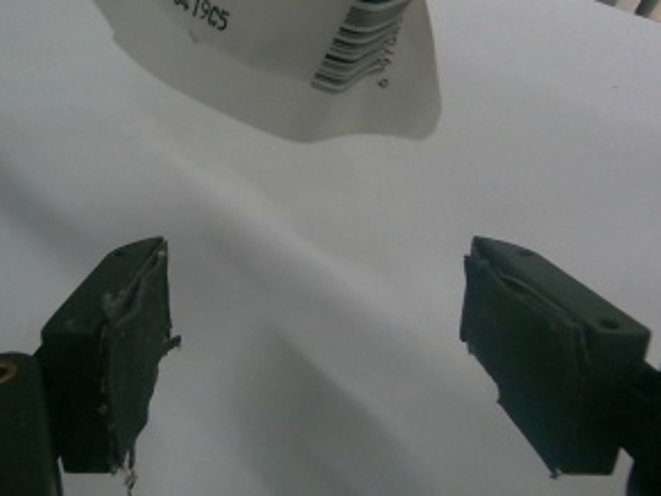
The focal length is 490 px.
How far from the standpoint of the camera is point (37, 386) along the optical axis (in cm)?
5.8

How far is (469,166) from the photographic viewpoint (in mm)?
215

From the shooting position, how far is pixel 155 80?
0.22 meters

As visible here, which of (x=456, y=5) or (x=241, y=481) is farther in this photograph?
(x=456, y=5)

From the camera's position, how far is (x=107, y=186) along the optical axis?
172 millimetres

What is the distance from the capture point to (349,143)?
0.21 m

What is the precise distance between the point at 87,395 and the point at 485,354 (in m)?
0.07

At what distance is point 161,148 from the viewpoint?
0.629 ft

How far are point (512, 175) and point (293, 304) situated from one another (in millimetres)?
118

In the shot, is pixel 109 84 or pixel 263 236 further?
pixel 109 84

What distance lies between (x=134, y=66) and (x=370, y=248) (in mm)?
149

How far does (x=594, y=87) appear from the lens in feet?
0.92

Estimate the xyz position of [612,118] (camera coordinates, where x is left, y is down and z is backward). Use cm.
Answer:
(-13.9, -6.4, -26.0)

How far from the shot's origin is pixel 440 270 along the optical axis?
6.81 inches

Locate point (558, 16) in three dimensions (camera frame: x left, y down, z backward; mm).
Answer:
(-151, -155, -344)

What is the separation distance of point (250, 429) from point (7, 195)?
0.391 feet

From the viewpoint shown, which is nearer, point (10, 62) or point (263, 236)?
point (263, 236)

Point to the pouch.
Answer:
(284, 39)
